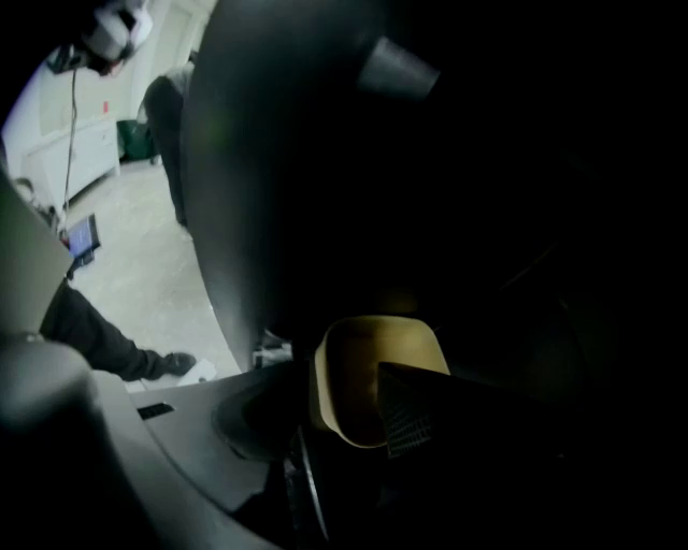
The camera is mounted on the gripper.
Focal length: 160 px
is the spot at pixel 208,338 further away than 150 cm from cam No
